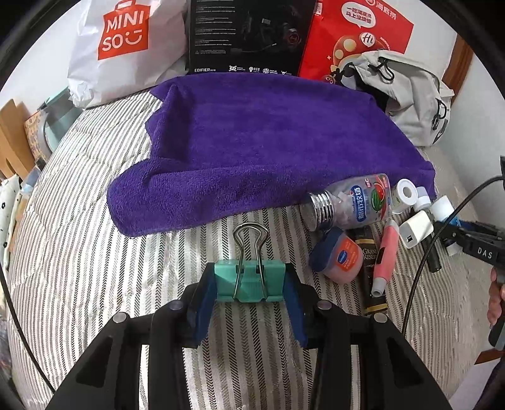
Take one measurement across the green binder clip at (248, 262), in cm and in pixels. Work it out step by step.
Actual span ≈ 4.0 cm
Endpoints: (216, 262), (282, 262)
Apparent span = 282 - 216 = 66 px
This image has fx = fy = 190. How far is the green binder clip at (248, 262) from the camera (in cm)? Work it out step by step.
Depth = focal length · actual span / apparent span = 190 · 4.0 / 66 = 11.5 cm
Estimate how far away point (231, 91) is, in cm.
23.2
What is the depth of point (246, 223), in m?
0.143
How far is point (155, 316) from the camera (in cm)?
6.5
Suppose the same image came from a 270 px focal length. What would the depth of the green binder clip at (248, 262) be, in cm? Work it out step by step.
Depth = focal length · actual span / apparent span = 270 · 4.0 / 66 = 16.4 cm
